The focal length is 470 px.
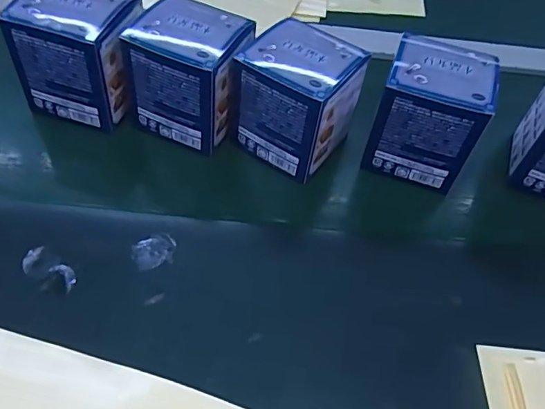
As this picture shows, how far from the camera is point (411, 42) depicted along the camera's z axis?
1.257 feet

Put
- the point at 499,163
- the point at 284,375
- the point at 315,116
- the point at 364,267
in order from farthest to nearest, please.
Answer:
the point at 499,163 → the point at 364,267 → the point at 315,116 → the point at 284,375

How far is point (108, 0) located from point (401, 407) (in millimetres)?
370

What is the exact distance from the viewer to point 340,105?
1.236 ft

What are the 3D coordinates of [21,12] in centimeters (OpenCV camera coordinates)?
(-19.1, -14.7, 36.0)

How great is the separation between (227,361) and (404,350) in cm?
11.8

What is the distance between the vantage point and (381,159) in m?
0.410

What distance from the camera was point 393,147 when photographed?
39.6cm

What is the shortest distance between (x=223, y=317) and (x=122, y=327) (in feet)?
0.216

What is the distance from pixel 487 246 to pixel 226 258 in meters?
0.254

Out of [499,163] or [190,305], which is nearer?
[190,305]

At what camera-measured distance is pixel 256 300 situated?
33.9 centimetres

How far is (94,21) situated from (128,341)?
242 millimetres

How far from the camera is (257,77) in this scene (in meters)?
0.362

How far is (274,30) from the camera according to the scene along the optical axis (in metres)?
0.383

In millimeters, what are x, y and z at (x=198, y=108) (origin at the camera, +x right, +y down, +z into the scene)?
(-59, -77, 377)

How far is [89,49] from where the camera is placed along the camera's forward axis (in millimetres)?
362

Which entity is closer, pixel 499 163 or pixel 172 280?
pixel 172 280

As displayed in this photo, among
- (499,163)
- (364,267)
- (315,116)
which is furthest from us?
(499,163)

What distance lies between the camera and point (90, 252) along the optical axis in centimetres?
34.4

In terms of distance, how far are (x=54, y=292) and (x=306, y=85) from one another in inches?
9.03

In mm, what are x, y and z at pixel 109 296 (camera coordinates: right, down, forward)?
(-111, 63, 321)

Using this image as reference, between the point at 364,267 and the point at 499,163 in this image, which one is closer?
the point at 364,267
